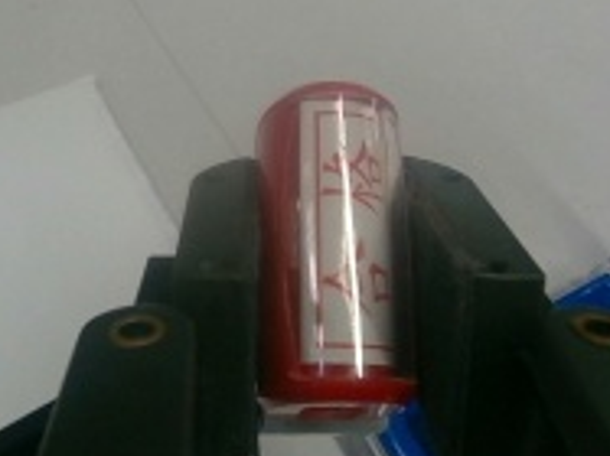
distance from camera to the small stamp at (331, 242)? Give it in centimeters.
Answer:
That's 8.8 cm.
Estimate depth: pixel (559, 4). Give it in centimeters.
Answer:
Maybe 28.0 cm.
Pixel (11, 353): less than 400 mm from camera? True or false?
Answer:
true
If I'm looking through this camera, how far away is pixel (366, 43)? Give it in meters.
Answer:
Close to 0.259 m.
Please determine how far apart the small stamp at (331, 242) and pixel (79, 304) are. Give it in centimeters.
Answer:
About 12.9 cm apart.
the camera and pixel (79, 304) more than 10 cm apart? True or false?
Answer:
true
